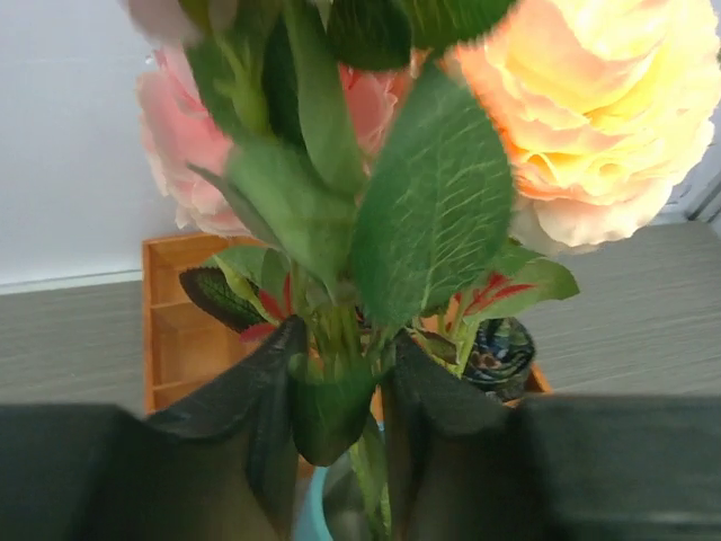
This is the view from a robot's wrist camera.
- Tell me whether the spot at pixel (105, 111) is closer to the camera than the spot at pixel (678, 374).
A. Yes
B. No
- A
- Who's farther from the camera here, the spot at pixel (109, 192) or the spot at pixel (162, 388)?
A. the spot at pixel (109, 192)
B. the spot at pixel (162, 388)
- A
- The spot at pixel (678, 374) is how far from the spot at pixel (94, 98)?
A. 937 mm
B. 623 mm
C. 414 mm
D. 1410 mm
- B
- The spot at pixel (94, 98) vs the spot at pixel (169, 236), which is nearer the lens?
A. the spot at pixel (94, 98)
B. the spot at pixel (169, 236)
- A
- Is the spot at pixel (3, 77) more distant from the camera than 800 mm?
A. Yes
B. No
- B
